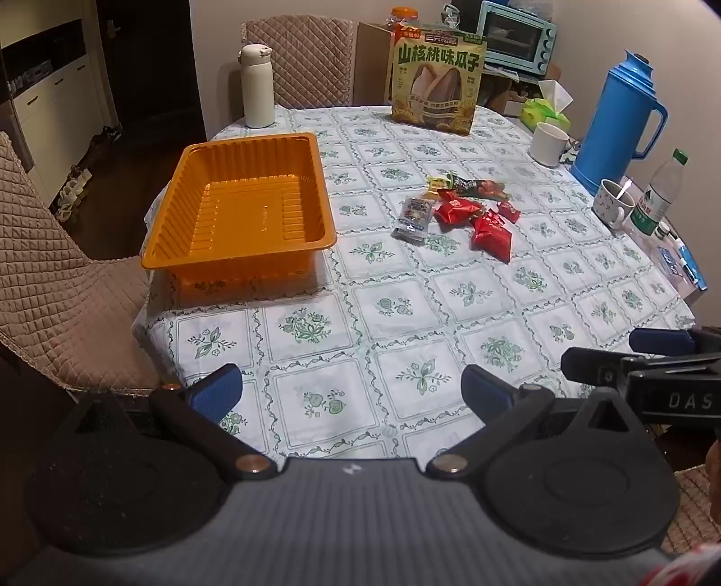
Input: In this picture, how far from the camera is the table at pixel (451, 316) (millimeters)? Number only.
Output: 366
Input: quick check: the surface at (591, 144) or the surface at (402, 418) closer to cam?
Output: surface at (402, 418)
Input: Depth estimate for the surface at (337, 42), please. [millimeters] Number only.
Output: 1058
Input: Find the distance between the table at pixel (451, 316) and the surface at (402, 418). [millimeters] Number only.
Output: 134
Input: Quick one: the surface at (339, 157) nearer the lens than the surface at (310, 350)? (yes/no)
Output: no
Input: How far into the scene is the surface at (138, 194), counting from the camera (millimeters)? Number only.
Output: 1702
Input: Estimate the camera's range to the surface at (139, 138). [millimeters] Number only.
Output: 2211
